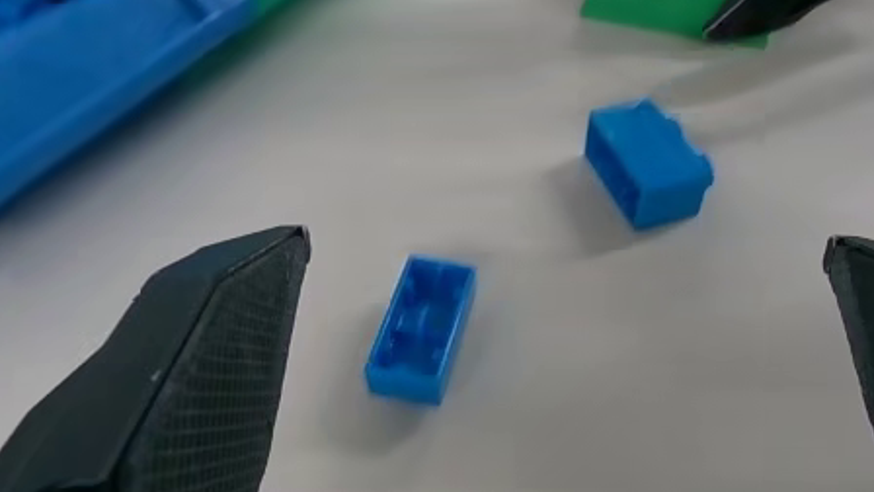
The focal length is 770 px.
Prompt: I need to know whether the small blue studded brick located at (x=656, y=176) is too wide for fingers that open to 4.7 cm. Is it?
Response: Nope

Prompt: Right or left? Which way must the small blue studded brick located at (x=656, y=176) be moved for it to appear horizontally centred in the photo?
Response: Left

